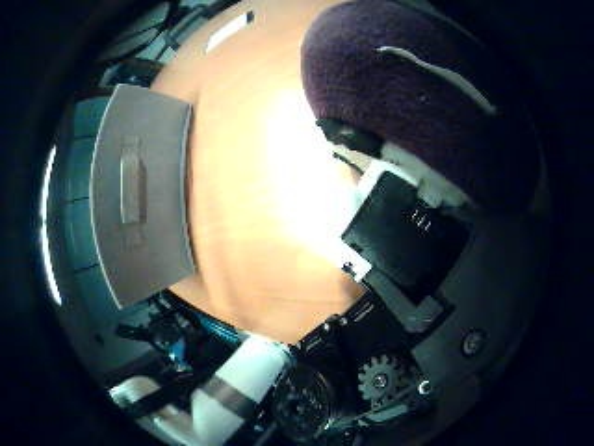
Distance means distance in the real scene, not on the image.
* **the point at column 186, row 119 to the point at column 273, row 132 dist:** 0.192 meters.
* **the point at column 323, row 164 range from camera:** 0.112 meters.
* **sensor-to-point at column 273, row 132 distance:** 0.123 meters.
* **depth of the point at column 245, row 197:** 0.147 meters.
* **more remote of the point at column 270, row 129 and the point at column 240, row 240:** The point at column 240, row 240.
